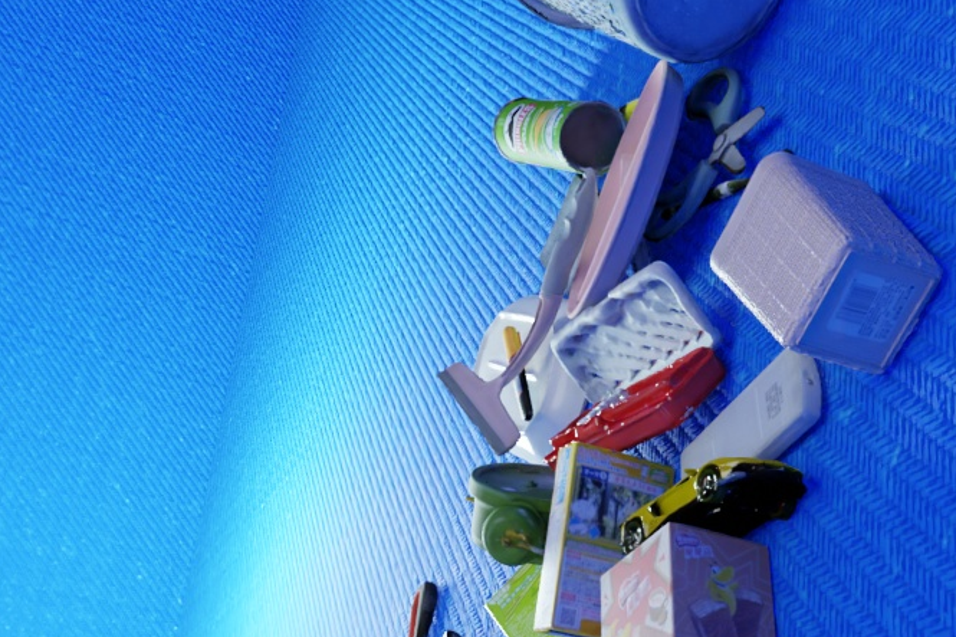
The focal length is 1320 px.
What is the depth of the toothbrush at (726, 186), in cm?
103.3
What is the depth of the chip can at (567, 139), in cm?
131.4
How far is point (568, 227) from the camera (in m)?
1.28
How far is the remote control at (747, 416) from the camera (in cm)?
89.3
